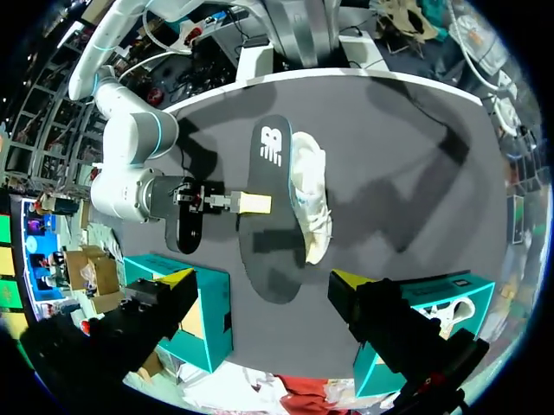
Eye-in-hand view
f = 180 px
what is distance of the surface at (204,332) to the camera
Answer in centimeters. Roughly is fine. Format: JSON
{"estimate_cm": 34}

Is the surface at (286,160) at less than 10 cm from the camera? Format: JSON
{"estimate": false}

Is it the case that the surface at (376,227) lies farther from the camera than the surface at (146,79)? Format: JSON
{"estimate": false}

